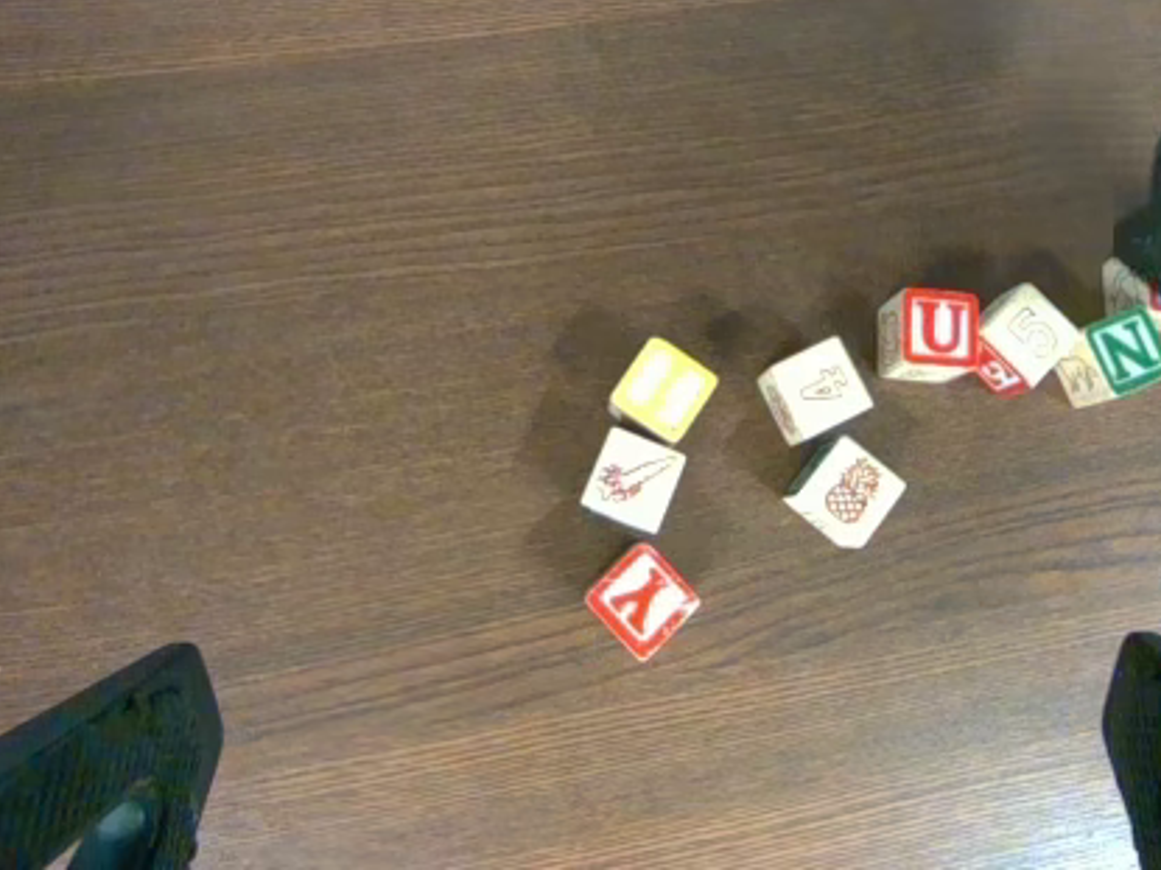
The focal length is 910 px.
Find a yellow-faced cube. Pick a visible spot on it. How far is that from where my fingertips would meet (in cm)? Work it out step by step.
Where the fingertips would meet: pixel (660, 689), depth ≈ 9.5 cm
Yellow-faced cube: pixel (661, 393), depth ≈ 33.7 cm
Forward = object depth - fingertip depth = 33.7 - 9.5 = 24.2 cm
Right of the fingertips ≈ -0.2 cm
Down from the fingertips ≈ -2.5 cm
Total distance = √(forward² + right² + down²) = √(24.2² + (-0.2)² + (-2.5)²) = 24.3 cm
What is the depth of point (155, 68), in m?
0.379
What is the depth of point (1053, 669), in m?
0.360
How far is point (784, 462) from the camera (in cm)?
36.8
